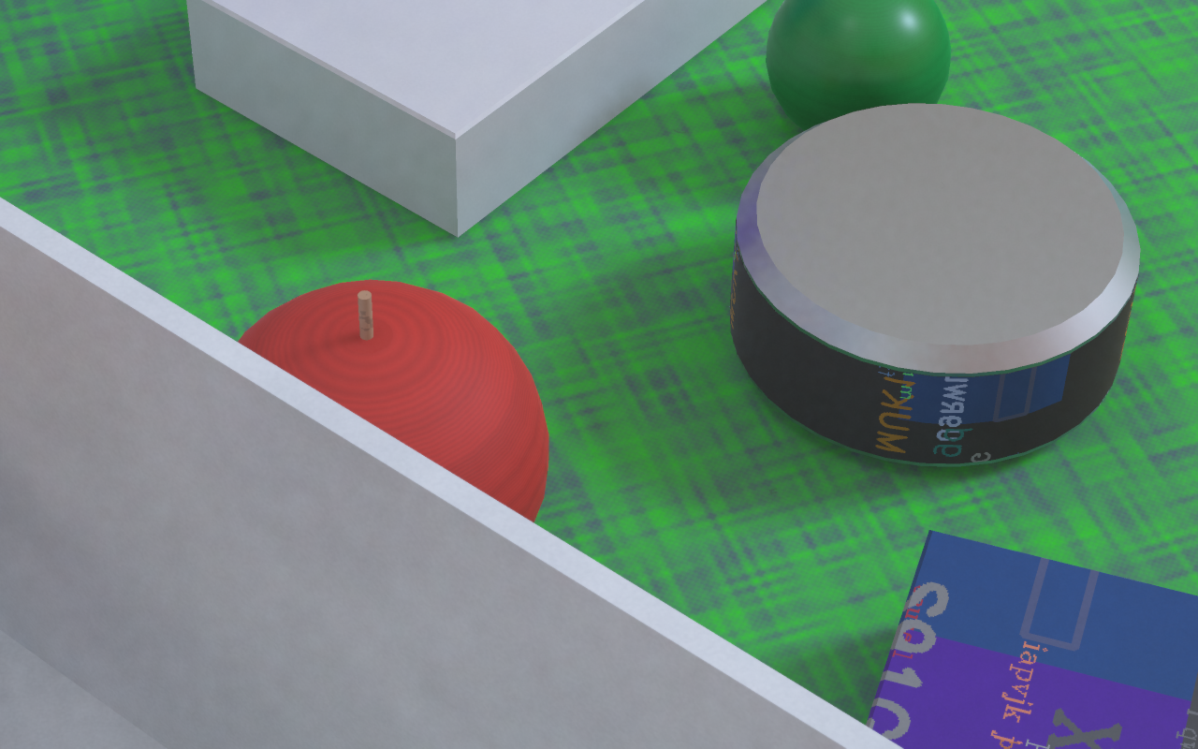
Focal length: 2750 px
The range from the camera to the can at (932, 284) is 56.2 centimeters.
By my estimate, the ball at (855, 56) is 61.7 centimeters from the camera.
The z-distance from the camera to the spot at (1177, 710) is 49.2 centimeters.
